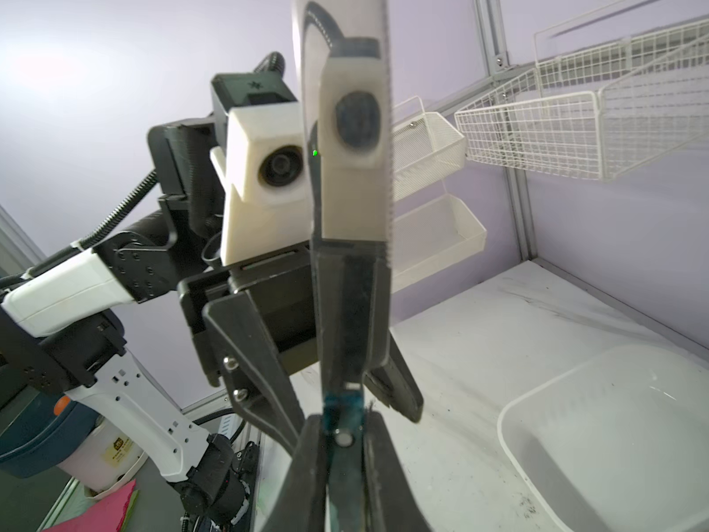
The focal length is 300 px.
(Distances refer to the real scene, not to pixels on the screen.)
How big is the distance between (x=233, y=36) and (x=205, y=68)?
2.96 inches

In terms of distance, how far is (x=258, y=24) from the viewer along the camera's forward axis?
516 millimetres

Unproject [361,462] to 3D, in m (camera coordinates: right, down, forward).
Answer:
(0.002, 0.049, 0.081)

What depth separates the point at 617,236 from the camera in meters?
0.532

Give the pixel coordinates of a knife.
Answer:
[354,185]

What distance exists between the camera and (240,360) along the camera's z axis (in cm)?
12.6

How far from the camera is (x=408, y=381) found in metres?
0.127

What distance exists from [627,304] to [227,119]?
0.726 m

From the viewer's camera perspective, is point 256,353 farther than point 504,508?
No

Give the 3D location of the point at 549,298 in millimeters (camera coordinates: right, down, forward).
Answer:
(396, 61, 631)

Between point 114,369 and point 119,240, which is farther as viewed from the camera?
point 114,369

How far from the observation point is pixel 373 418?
8.8 centimetres

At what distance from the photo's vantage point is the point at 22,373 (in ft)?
1.098

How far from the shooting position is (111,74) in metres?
0.507

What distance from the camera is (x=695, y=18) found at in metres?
0.318

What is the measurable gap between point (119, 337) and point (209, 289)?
1.169ft

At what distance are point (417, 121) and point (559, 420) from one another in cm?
53.0

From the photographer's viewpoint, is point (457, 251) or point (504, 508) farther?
point (457, 251)

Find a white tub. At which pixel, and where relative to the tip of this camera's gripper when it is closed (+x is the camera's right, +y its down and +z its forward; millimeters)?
[635, 437], offset (355, 152, 299)
